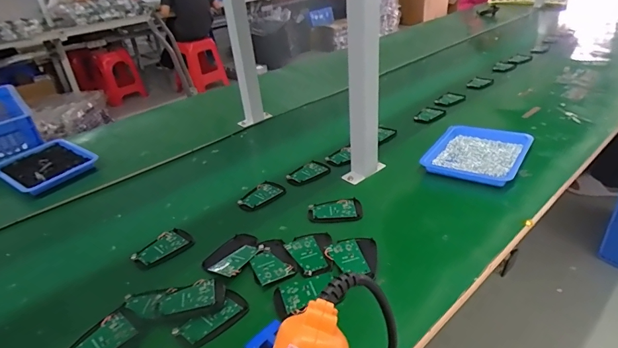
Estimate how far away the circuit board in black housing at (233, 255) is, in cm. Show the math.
Edge pixels: (211, 273), (254, 236)
Real size ≈ 9.3 cm
Size in pixels = √((254 − 211)² + (273 − 236)²) = 57 px
Focal length ≈ 390 px
Distance = focal length × real size ÷ size in pixels = 390 × 9.3 ÷ 57 = 63.6 cm
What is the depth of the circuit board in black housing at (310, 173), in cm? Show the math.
Edge pixels: (288, 182), (325, 164)
Real size ≈ 9.2 cm
Size in pixels = √((325 − 288)² + (182 − 164)²) = 41 px
Distance = focal length × real size ÷ size in pixels = 390 × 9.2 ÷ 41 = 87.5 cm
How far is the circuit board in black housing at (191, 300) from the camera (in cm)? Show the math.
Edge pixels: (158, 304), (225, 290)
Real size ≈ 9.7 cm
Size in pixels = √((225 − 158)² + (304 − 290)²) = 68 px
Distance = focal length × real size ÷ size in pixels = 390 × 9.7 ÷ 68 = 55.6 cm
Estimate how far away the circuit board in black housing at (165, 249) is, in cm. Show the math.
Edge pixels: (135, 262), (188, 233)
Real size ≈ 10.5 cm
Size in pixels = √((188 − 135)² + (262 − 233)²) = 60 px
Distance = focal length × real size ÷ size in pixels = 390 × 10.5 ÷ 60 = 68.2 cm
